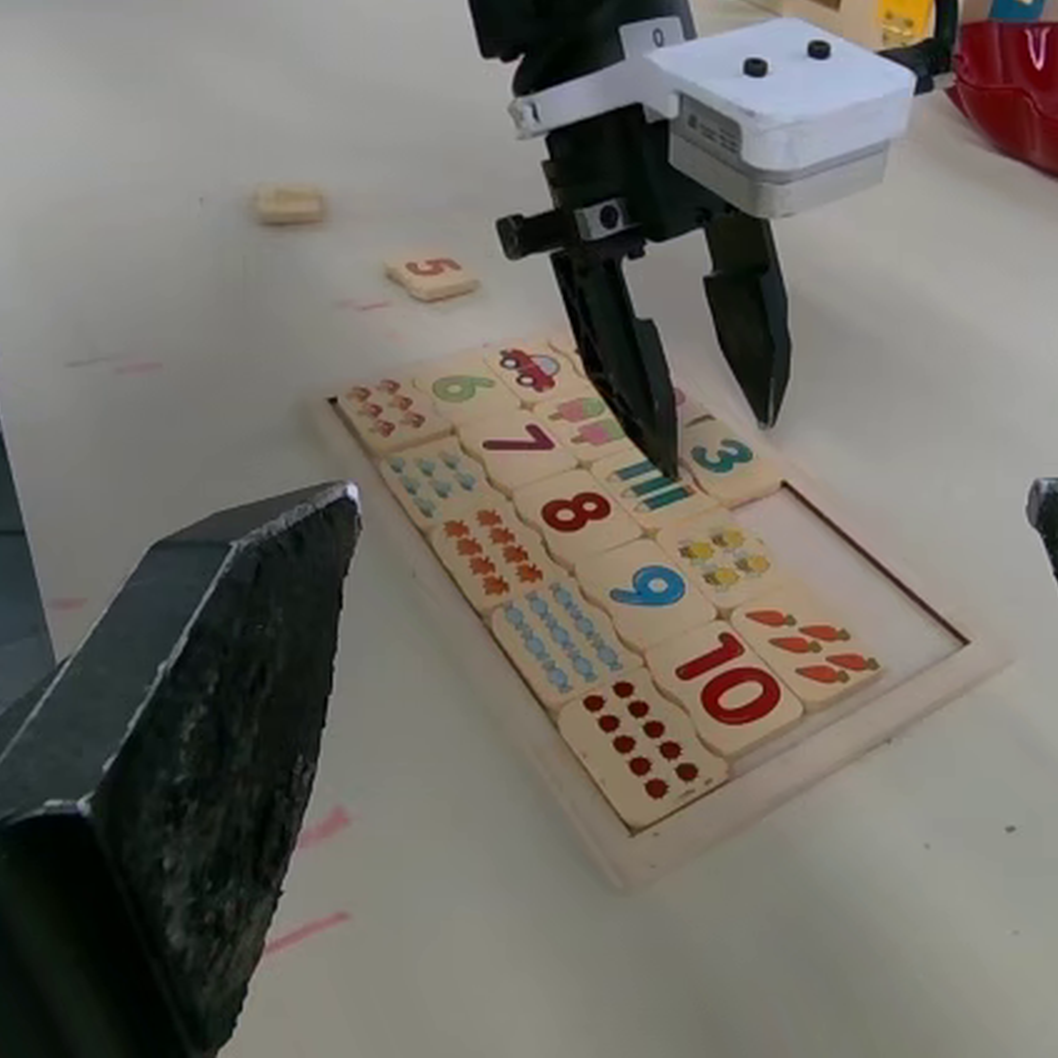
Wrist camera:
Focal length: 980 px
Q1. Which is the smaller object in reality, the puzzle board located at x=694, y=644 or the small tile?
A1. small tile

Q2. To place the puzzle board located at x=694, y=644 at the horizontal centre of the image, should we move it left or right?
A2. left

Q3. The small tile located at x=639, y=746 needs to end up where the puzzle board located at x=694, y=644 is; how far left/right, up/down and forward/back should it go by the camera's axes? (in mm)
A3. right by 16; up by 19; forward by 25

